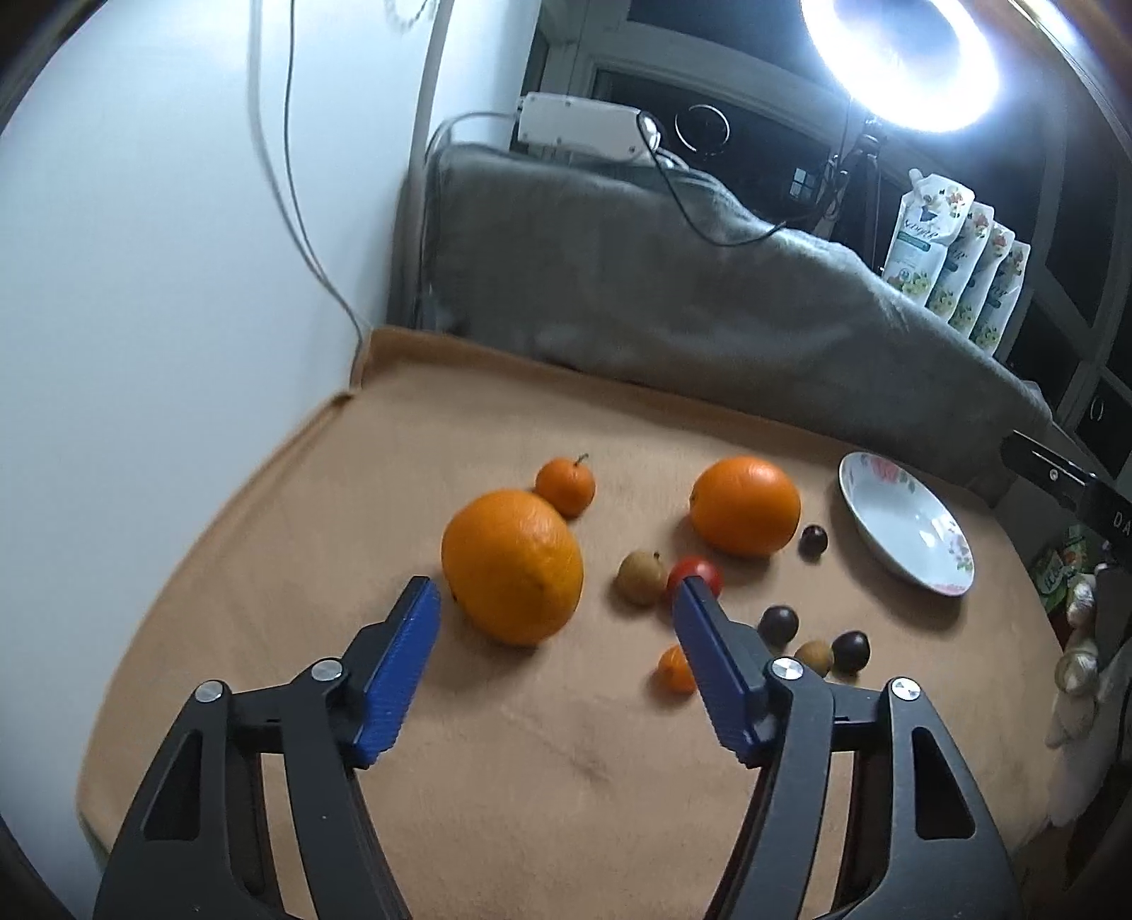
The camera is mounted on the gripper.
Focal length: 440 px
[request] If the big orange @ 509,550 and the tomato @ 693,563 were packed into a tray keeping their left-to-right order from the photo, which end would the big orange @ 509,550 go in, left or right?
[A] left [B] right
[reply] A
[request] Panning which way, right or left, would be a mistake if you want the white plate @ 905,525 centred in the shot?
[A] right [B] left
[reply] B
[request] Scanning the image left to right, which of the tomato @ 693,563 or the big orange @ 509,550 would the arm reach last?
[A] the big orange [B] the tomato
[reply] B
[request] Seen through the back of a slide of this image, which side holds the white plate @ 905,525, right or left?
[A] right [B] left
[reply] B
